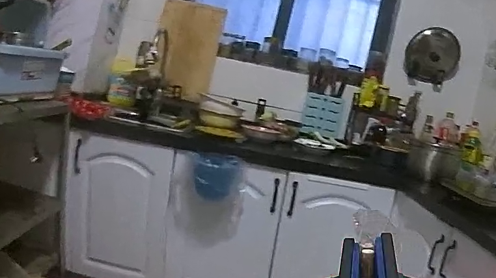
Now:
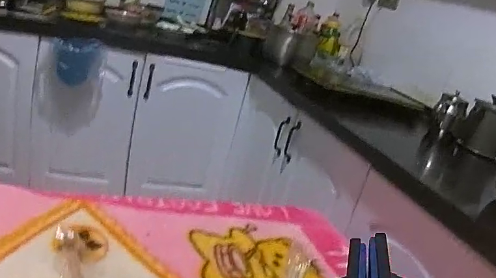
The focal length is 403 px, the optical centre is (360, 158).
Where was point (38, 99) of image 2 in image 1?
[175, 211]
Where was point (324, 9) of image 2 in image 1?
[462, 118]
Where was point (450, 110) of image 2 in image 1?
out of view
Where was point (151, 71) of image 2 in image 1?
[295, 188]
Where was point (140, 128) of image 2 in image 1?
[284, 245]
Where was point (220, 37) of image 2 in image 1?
[361, 152]
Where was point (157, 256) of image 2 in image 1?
out of view
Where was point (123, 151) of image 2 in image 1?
[265, 267]
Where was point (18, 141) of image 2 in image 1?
[152, 249]
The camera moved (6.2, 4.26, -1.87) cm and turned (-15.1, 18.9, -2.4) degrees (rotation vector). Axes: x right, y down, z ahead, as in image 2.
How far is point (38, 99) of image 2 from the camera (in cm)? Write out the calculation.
In image 1: (175, 211)
Lens distortion: too large to triangulate
Depth by eye: about 104.4 cm
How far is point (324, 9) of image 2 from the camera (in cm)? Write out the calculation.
In image 1: (462, 118)
Lens distortion: too large to triangulate
Depth by eye: about 203.1 cm
